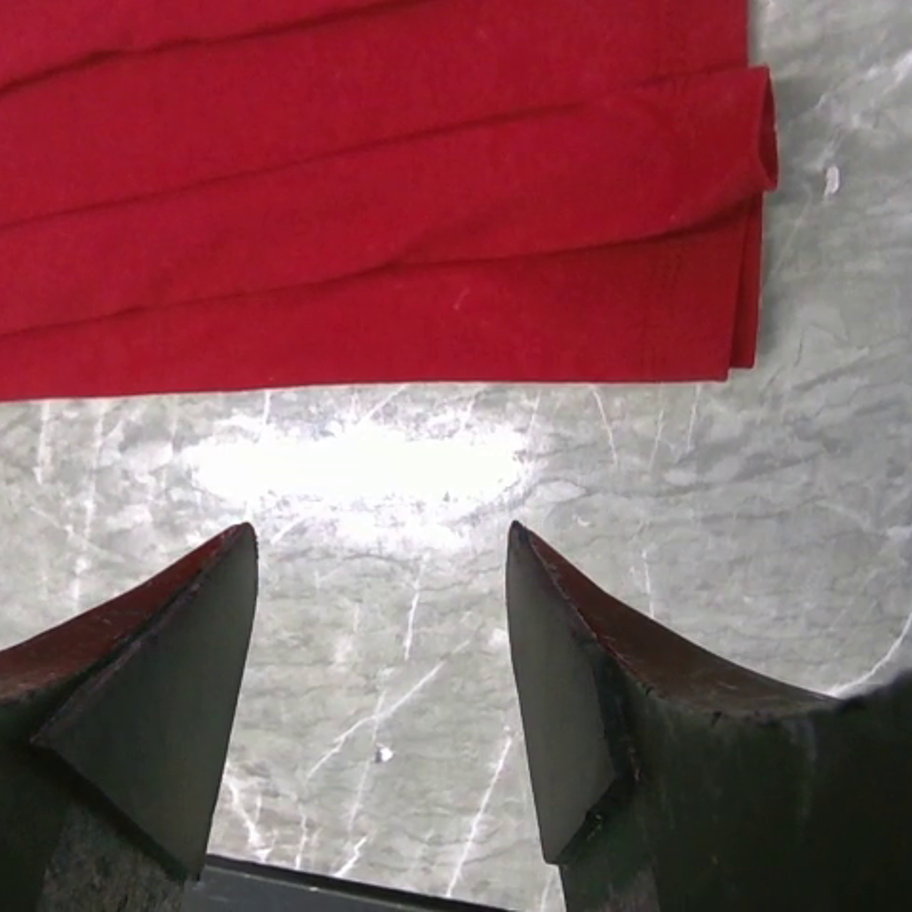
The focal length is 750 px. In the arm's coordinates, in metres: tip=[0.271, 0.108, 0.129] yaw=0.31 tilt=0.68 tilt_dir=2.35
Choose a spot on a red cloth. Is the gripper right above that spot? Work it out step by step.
Red cloth: pixel (289, 190)
Where the gripper would land: (512, 415)
Error right in the image: about -0.078 m
Error up in the image: about 0.074 m
Image right, in the arm's axes = (cos(yaw), sin(yaw)) = (cos(0.31), sin(0.31)) = (0.952, 0.305)
Image up, in the arm's axes = (-sin(yaw), cos(yaw)) = (-0.305, 0.952)
Move = error right * image right + error up * image up = -0.078 * (0.952, 0.305) + 0.074 * (-0.305, 0.952) = (-0.097, 0.047) m
Target = tip + move = (0.271, 0.108) + (-0.097, 0.047) = (0.174, 0.155) m
Length of the move = sqrt((-0.097)^2 + 0.047^2) = 0.108 m
Lined up (within 0.02 m)? 0.108 >= 0.02, so no
